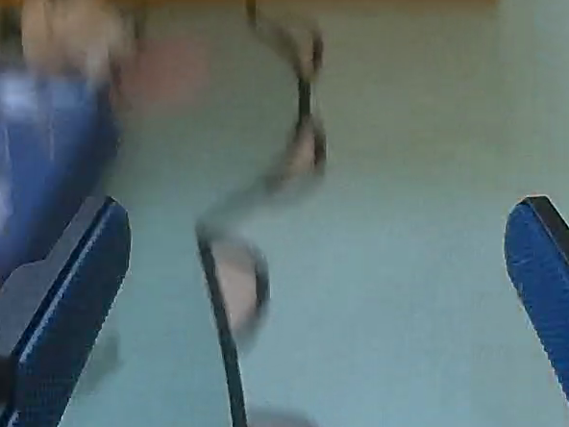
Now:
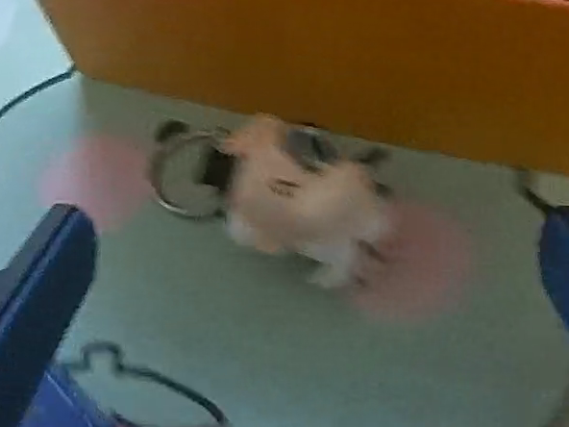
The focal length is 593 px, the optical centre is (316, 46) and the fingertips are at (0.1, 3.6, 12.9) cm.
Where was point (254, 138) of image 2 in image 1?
out of view
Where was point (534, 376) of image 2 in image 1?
[255, 135]
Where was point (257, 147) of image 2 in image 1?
[36, 3]
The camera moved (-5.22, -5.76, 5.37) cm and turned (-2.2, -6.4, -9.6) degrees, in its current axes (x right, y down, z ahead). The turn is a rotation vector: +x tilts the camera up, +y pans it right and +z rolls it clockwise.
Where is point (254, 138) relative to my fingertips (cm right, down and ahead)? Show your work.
Match in image 1: out of view, so can't triangulate
Depth by eye ~ 13.0 cm
Right of the camera = (x - centre x) * depth / focal length = (254 - 316) * 13.0 / 593 = -1.4 cm
Down from the camera = (y - centre y) * depth / focal length = (138 - 46) * 13.0 / 593 = 2.0 cm
Offset = (right, down, depth) - fingertips = (-1.4, 2.0, 13.0) - (0.1, 3.6, 12.9) = (-1.5, -1.6, 0.1) cm
Between the fingers? maybe
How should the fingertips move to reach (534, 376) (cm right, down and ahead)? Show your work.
Match in image 1: (255, 135)
Lens distortion: too large to triangulate
Depth by eye ~ 11.3 cm
Right of the camera ~ 5.0 cm
Down from the camera ~ 7.5 cm
Offset = (right, down, depth) - fingertips = (5.0, 7.5, 11.3) - (0.1, 3.6, 12.9) = (4.9, 3.9, -1.6) cm
Between the fingers? no
